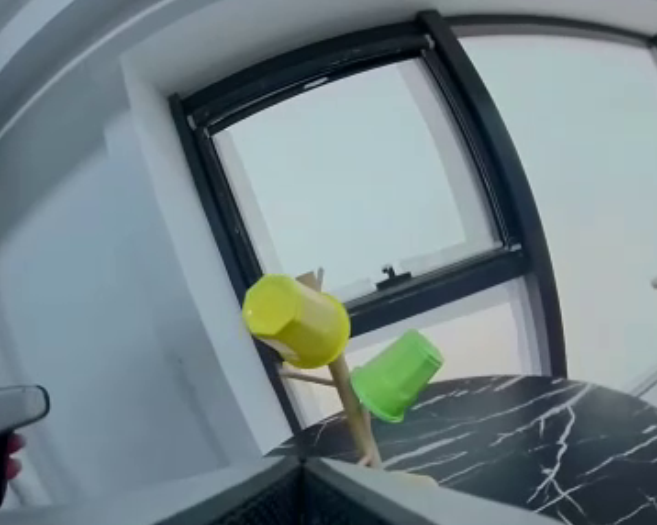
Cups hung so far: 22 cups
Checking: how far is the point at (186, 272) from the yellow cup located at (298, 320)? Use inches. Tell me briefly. roughly 18.0 inches
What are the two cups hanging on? A wooden stand
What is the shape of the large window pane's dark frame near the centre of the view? Roughly rectangular
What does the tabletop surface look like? Black marble with white veins
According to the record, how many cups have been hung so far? A total of 22 cups have been hung so far.
